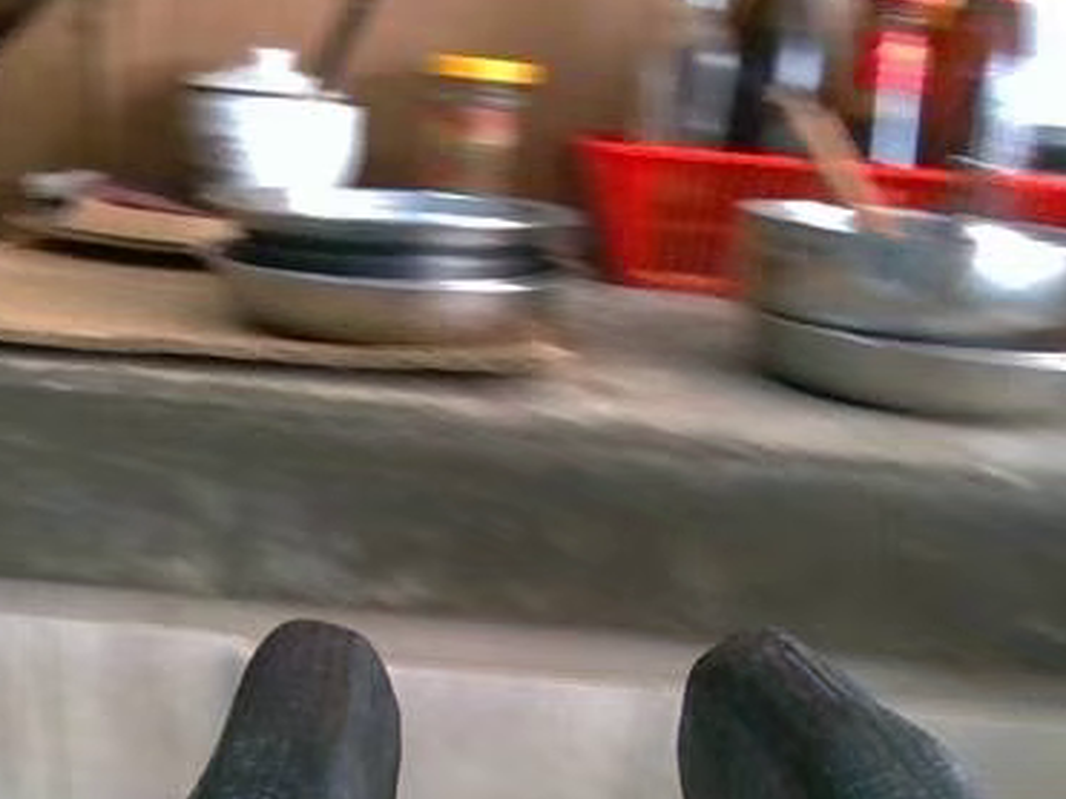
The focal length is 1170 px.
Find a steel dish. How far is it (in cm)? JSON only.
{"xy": [288, 303], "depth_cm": 47.0}
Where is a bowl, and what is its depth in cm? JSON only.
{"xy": [941, 277], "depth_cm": 46.1}
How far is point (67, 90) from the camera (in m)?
0.893
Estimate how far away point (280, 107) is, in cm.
80.5
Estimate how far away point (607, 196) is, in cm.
72.7
